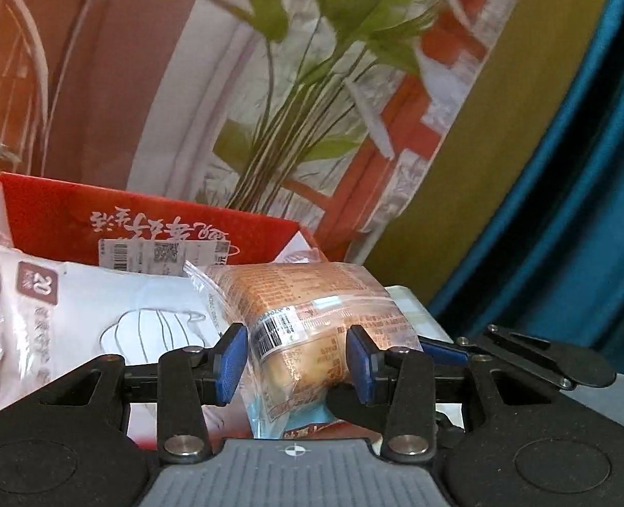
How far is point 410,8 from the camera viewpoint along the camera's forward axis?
37.5cm

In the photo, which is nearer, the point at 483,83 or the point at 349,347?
the point at 349,347

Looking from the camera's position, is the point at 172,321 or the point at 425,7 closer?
the point at 172,321

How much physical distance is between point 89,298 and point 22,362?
0.068 m

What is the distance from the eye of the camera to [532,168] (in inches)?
24.24

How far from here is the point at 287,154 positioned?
470 mm

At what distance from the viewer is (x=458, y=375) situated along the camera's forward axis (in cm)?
9.0

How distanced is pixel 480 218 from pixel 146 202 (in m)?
0.607

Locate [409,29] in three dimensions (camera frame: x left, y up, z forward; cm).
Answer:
(-12.5, 27.4, 39.5)

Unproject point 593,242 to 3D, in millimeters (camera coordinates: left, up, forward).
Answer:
(-503, 12, 533)

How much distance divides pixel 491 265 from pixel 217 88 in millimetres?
612

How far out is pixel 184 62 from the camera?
0.336 m

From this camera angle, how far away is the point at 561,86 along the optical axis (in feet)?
1.750

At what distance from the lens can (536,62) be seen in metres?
0.480

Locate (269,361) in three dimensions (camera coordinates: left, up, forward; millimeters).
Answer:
(16, -40, 136)

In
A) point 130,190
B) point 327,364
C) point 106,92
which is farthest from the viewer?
point 130,190

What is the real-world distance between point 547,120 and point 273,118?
1.712 feet

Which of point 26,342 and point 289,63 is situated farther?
point 289,63

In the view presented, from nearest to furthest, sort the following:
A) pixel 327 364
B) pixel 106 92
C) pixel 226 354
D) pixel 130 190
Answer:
pixel 226 354 < pixel 327 364 < pixel 106 92 < pixel 130 190

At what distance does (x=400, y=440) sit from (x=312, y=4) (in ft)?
1.360

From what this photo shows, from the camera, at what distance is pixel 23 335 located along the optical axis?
0.154 m

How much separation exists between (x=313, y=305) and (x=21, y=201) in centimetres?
26.3

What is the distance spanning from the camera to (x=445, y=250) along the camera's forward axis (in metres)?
0.700
